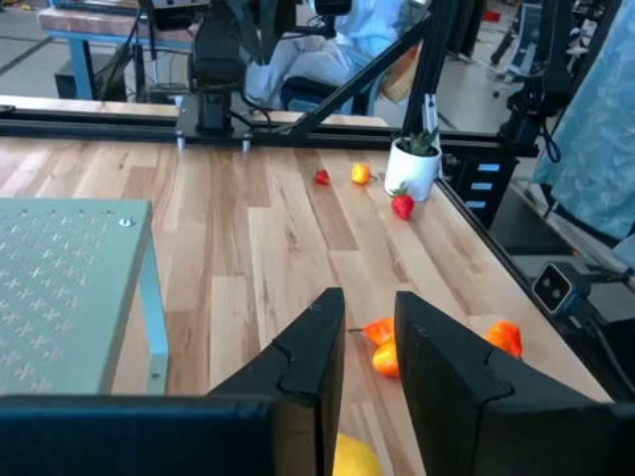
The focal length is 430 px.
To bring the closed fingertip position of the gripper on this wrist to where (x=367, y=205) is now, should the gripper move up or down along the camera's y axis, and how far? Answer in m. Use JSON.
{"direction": "up", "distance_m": 0.068}

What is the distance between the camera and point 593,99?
242.3 cm

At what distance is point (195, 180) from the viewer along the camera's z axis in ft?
2.101

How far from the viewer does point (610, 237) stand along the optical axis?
2.453 metres

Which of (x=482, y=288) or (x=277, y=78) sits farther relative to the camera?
(x=277, y=78)

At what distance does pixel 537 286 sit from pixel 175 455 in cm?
52.0

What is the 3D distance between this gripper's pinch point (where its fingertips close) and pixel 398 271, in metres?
0.412

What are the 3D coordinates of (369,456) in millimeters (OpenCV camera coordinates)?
(35, 148, 287)

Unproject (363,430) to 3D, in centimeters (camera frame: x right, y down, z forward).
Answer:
(3.7, 15.4, 33.9)

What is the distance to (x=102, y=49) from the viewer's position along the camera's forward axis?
6.393ft

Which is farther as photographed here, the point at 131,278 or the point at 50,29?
the point at 50,29

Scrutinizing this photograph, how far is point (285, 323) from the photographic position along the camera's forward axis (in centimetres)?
42.5

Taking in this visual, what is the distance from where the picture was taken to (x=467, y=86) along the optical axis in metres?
4.307

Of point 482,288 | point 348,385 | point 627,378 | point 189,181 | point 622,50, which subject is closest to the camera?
point 348,385

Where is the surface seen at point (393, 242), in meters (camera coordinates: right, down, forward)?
(0.100, 0.006, 0.563)

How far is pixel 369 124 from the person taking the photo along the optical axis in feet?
2.973

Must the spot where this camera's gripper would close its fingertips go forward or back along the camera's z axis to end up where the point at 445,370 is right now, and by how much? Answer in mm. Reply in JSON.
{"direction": "back", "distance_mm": 39}

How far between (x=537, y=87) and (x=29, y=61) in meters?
3.997

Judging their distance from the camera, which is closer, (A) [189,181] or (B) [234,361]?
(B) [234,361]

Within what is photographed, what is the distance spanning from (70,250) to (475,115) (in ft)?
12.641

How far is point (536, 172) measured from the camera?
287.0 cm

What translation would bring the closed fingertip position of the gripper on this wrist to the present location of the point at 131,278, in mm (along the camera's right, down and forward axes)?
(-113, 2, 123)

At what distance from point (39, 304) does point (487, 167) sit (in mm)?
841

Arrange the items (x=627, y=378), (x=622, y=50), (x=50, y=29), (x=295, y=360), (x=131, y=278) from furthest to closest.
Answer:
(x=622, y=50)
(x=50, y=29)
(x=627, y=378)
(x=131, y=278)
(x=295, y=360)

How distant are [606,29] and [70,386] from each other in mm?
2979

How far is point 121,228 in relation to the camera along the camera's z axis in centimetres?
26.4

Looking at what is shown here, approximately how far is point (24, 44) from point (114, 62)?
249.4cm
